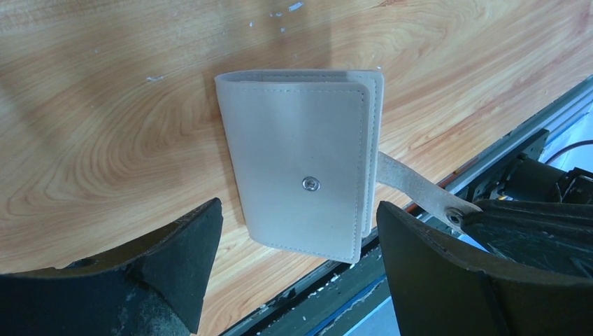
### Does the snapped-shut card holder surpass 4.7 centimeters in width?
[A] Yes [B] No
A

